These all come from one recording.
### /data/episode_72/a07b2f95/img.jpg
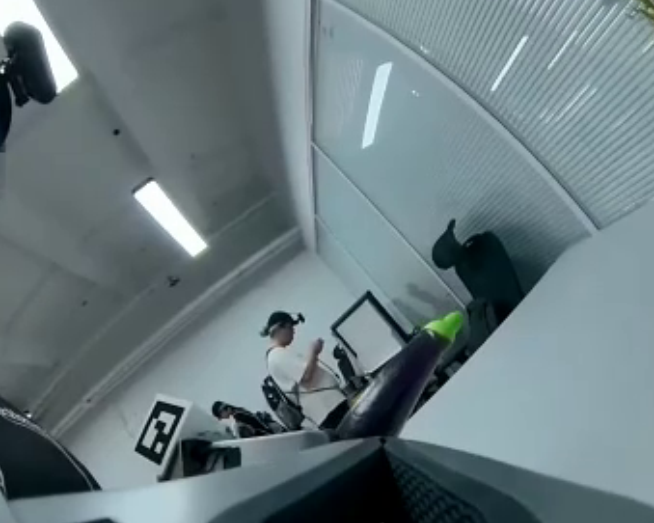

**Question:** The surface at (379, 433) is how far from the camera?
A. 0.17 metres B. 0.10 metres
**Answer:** A

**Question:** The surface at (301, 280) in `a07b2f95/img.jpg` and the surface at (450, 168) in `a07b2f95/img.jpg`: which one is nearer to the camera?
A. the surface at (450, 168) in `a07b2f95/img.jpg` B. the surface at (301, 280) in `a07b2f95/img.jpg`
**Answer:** A

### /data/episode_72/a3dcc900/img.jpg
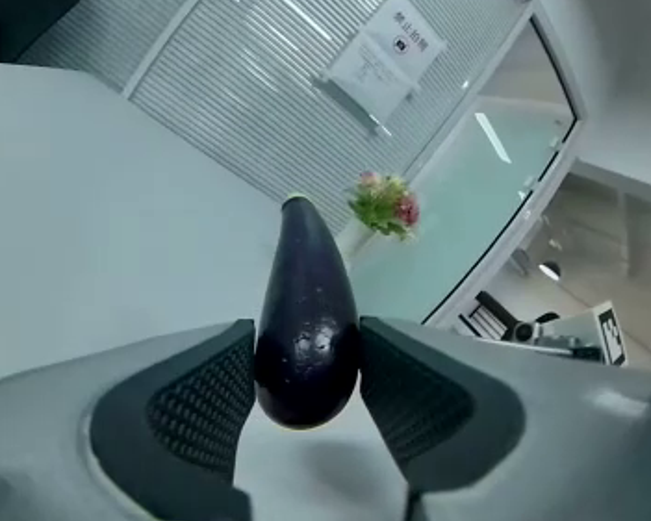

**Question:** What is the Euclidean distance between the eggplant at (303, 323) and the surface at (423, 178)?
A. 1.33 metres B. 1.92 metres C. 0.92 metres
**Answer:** A

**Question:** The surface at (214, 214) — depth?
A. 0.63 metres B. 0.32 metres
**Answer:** A

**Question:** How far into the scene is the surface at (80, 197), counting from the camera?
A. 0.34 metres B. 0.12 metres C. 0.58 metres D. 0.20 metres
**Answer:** A

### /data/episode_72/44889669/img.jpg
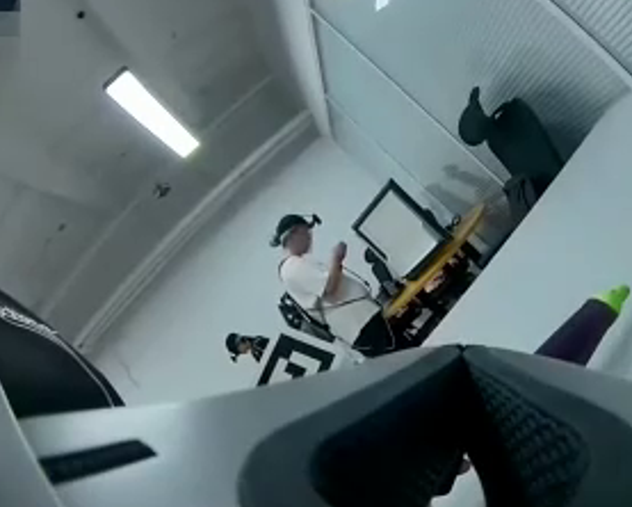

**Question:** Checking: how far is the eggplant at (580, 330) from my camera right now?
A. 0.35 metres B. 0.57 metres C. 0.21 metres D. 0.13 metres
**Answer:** C

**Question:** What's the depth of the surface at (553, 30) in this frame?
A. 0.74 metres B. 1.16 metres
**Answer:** A

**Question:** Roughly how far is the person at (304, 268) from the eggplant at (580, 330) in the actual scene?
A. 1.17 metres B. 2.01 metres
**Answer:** B

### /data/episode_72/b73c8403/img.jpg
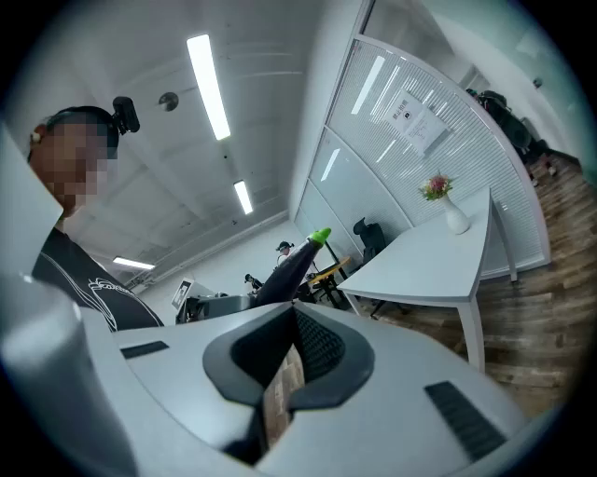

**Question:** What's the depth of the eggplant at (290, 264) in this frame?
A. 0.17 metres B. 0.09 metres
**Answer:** A

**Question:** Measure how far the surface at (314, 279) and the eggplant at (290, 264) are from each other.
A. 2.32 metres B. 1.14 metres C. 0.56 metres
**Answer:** A

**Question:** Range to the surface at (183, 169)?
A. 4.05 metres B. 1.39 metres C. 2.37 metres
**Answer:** C

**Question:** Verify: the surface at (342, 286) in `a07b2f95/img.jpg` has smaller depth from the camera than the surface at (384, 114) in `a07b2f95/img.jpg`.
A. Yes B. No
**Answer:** B

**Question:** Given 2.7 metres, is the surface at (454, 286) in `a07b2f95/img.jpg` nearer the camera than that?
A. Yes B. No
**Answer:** A

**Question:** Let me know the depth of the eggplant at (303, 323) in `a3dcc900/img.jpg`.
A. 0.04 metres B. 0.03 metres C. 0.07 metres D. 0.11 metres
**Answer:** D

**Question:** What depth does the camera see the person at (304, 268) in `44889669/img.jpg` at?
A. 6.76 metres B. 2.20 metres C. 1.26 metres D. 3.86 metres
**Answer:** B

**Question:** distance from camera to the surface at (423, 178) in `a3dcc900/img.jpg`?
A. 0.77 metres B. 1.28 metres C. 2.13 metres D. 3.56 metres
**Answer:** B

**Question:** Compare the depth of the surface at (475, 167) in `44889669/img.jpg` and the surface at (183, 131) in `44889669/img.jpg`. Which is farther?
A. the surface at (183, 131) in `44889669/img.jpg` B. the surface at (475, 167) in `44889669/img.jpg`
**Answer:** A

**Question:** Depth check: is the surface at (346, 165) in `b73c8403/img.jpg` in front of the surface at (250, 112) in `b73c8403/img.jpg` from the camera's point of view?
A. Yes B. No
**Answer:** A

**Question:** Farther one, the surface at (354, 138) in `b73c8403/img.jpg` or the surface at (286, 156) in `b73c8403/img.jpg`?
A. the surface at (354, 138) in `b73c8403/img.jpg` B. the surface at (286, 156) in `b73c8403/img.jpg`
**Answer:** B

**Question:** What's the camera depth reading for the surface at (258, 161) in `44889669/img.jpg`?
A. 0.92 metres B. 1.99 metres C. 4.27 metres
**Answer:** C

